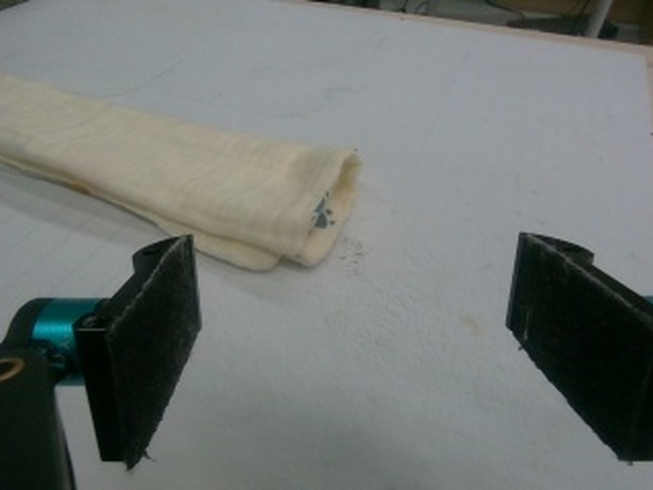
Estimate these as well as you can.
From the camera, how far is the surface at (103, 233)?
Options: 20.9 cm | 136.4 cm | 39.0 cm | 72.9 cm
20.9 cm
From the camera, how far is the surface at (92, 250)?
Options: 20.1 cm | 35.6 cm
20.1 cm
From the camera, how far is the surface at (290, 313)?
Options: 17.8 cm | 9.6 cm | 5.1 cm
17.8 cm
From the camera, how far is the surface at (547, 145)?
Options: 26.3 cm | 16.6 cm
26.3 cm
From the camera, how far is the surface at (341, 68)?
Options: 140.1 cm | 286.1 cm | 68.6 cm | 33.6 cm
33.6 cm
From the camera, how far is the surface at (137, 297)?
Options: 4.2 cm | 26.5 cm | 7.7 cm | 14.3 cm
7.7 cm
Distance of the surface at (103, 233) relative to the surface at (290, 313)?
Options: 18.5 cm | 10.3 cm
10.3 cm
